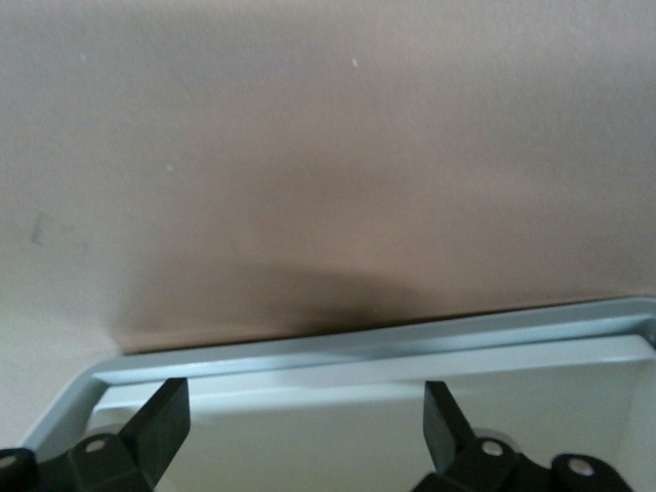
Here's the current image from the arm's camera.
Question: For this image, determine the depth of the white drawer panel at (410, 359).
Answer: It's 0.174 metres away.

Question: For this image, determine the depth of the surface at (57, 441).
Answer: It's 0.178 metres away.

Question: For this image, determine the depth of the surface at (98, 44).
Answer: It's 0.132 metres away.

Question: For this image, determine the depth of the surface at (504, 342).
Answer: It's 0.168 metres away.

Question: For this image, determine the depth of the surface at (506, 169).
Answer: It's 0.141 metres away.

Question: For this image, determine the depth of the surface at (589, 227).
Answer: It's 0.150 metres away.

